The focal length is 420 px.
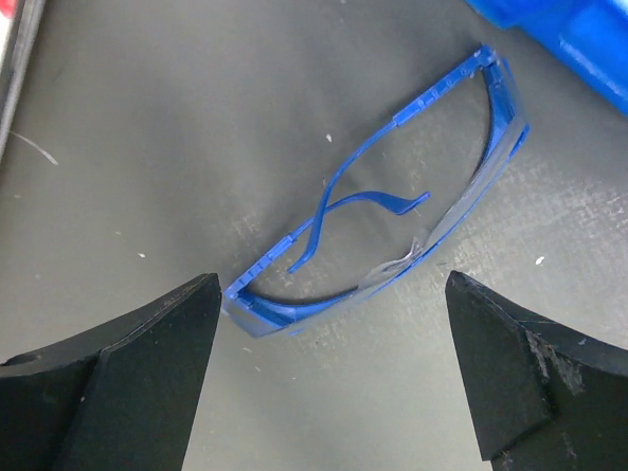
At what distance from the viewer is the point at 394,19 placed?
0.510 ft

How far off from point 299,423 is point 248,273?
0.09 m

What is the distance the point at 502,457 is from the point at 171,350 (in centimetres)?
8.7

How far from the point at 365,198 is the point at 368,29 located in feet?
0.22

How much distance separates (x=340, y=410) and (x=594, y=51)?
0.613 feet

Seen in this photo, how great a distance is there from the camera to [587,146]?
161 millimetres

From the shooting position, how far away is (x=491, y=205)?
0.566 ft

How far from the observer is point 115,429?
0.270ft

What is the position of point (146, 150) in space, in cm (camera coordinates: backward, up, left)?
(-18.3, 3.7, 7.3)

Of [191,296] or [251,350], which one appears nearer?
[191,296]

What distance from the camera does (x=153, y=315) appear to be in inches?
4.08

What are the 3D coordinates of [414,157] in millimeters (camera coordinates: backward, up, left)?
(-170, 33, -42)

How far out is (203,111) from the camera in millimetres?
175

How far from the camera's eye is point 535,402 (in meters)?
0.08

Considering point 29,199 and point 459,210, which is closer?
point 459,210

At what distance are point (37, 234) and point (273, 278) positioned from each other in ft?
0.38

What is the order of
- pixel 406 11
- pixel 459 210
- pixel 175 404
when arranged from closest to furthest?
pixel 175 404
pixel 406 11
pixel 459 210

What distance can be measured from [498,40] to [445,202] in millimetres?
65

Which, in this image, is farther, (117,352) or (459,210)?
(459,210)

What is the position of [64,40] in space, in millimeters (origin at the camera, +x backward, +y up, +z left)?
(-173, 81, 104)

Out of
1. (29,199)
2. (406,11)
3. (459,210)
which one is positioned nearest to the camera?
(406,11)

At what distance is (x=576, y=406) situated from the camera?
6.7 cm

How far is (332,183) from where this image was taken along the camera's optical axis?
0.18 metres
